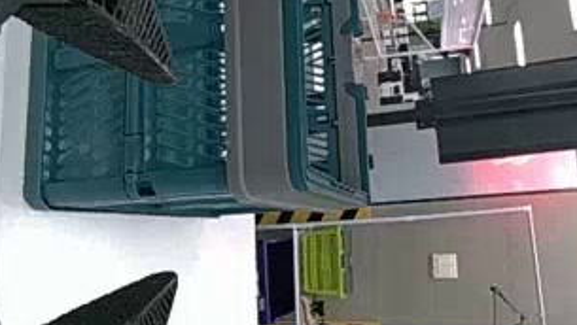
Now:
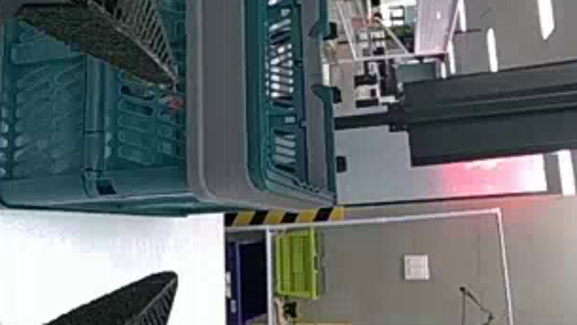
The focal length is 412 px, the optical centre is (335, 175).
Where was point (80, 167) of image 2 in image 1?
[121, 169]
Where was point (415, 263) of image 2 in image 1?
[443, 262]
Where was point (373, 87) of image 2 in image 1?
[397, 84]
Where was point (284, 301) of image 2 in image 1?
[312, 299]
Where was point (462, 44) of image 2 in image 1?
[487, 38]
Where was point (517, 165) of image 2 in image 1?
[548, 161]
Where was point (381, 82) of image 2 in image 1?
[405, 78]
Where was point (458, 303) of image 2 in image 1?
[489, 303]
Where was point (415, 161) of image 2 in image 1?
[444, 158]
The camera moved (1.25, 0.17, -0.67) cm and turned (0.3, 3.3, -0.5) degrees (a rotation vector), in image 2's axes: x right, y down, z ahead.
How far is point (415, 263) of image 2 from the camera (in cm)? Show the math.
Same point in image 1: (443, 262)
Lens distortion: small
With the camera's turn undone = (443, 262) rotated by (-0.3, -3.3, 0.5) degrees = (417, 264)
Parallax in x = 417 - 415 = 2 px, too small to triangulate
Estimated depth ≈ 220.5 cm
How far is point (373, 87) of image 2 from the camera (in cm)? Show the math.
Same point in image 1: (397, 84)
Lens distortion: small
With the camera's turn undone = (397, 84) rotated by (-0.3, -3.3, 0.5) degrees = (374, 87)
Parallax in x = 374 - 373 = 1 px, too small to triangulate
Estimated depth ≈ 446.6 cm
